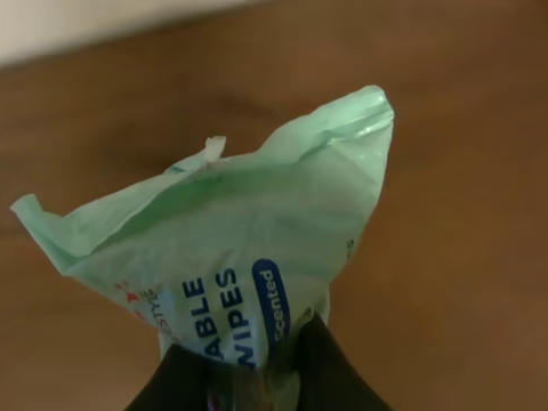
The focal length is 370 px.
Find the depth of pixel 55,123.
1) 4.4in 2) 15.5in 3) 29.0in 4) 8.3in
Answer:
4
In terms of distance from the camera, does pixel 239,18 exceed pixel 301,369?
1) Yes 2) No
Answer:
1
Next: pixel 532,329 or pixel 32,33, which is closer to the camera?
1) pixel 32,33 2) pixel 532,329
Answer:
1
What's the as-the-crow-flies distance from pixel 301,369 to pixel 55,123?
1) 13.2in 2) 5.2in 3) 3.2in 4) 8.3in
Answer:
4
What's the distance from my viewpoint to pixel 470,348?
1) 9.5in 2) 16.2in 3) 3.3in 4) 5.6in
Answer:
1
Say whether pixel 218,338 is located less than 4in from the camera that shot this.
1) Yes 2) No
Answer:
1
